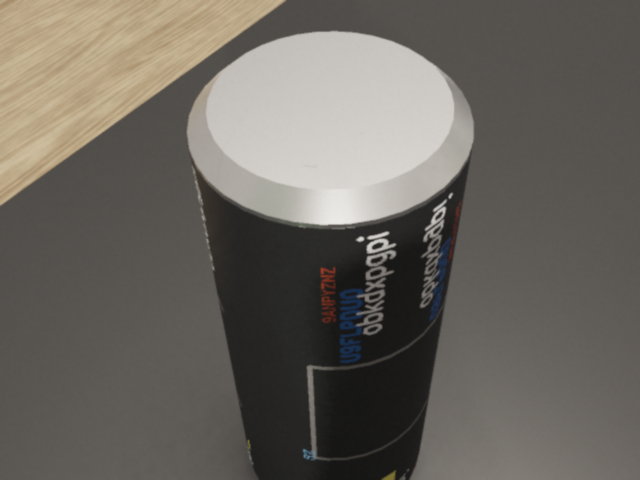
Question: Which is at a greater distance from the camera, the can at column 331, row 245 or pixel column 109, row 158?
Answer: pixel column 109, row 158

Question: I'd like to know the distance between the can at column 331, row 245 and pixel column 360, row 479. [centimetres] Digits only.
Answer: 9.5

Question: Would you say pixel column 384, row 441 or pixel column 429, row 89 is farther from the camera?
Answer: pixel column 384, row 441

